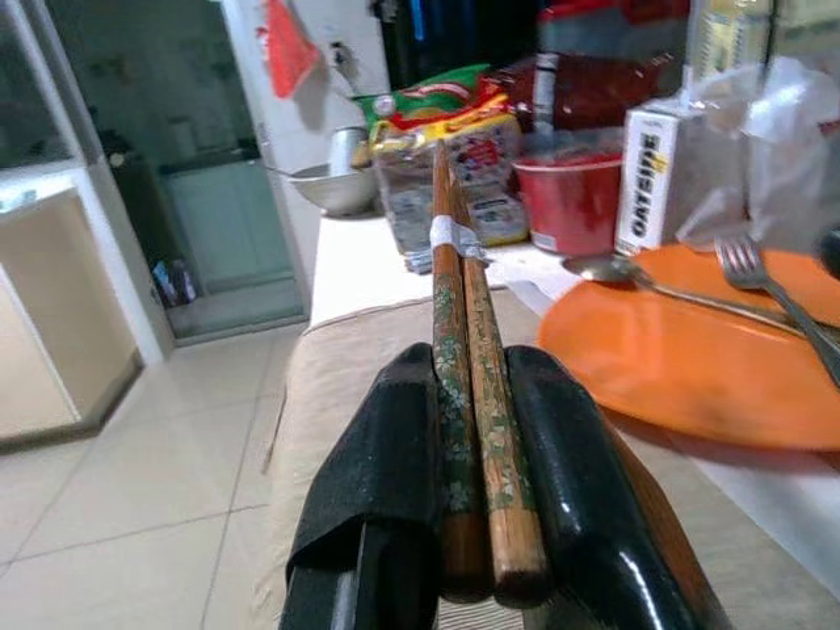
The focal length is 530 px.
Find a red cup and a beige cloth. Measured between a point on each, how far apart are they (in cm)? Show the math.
Red cup: pixel (570, 193), depth ≈ 46.3 cm
Beige cloth: pixel (765, 591), depth ≈ 17.4 cm
Offset in the image plane ≈ 19.6 cm
Depth offset = 46.3 - 17.4 = 28.9 cm
Total distance = √(offset in the image plane² + depth offset²) = √(19.6² + 28.9²) = 34.9 cm
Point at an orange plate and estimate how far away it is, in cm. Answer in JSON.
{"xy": [666, 361], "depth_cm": 29.4}
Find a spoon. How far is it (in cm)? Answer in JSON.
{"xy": [608, 268], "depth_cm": 40.1}
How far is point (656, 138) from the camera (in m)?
0.401
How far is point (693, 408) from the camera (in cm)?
24.9
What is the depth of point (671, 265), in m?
0.402
